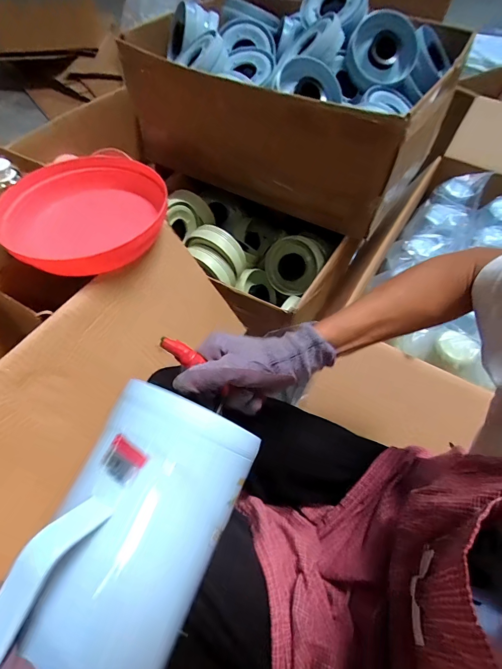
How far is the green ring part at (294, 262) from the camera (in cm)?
78.7
